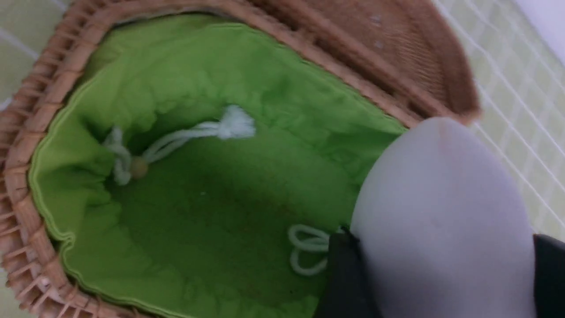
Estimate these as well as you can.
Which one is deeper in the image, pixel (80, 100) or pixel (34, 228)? Pixel (80, 100)
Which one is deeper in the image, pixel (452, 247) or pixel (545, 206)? Pixel (545, 206)
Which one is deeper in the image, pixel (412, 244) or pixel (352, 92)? Pixel (352, 92)
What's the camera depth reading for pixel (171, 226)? 27.6 centimeters
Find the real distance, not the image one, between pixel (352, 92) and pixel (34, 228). 17.0 centimeters
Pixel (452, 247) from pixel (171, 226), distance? 21.5 centimeters
